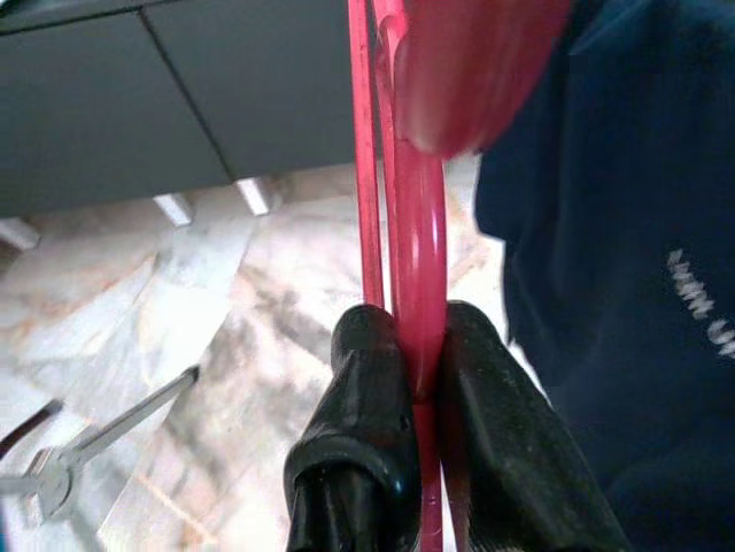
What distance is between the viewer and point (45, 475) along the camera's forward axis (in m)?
0.527

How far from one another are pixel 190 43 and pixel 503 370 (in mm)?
671

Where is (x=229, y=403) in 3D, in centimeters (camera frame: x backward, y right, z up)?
(-87.8, -26.1, -24.8)

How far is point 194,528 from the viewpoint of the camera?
0.779m

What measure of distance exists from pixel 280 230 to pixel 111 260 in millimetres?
410

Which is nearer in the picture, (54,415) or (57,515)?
(57,515)

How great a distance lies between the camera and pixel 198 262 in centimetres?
105.5

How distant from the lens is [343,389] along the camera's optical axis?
0.067 metres

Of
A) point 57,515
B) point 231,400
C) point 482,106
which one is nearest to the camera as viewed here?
point 482,106

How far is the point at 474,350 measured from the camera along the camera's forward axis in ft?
0.240

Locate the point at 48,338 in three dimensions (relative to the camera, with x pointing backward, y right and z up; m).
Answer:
(-1.014, -0.694, -0.148)

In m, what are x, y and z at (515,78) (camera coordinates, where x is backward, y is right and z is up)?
(-0.065, 0.021, 0.027)

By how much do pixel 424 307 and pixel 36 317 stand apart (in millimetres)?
1236

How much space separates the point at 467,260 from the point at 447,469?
0.907 metres

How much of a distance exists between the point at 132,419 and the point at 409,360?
77.1cm

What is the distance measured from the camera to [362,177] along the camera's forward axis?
129mm

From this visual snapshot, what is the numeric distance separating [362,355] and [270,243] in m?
1.006

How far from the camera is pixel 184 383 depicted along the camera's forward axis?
870mm

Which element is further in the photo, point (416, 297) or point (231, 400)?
point (231, 400)

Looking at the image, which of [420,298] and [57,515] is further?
[57,515]

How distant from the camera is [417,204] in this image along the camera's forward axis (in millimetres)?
71

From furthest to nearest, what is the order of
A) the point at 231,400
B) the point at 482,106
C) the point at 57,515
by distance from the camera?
the point at 231,400
the point at 57,515
the point at 482,106

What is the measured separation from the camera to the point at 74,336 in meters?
1.008
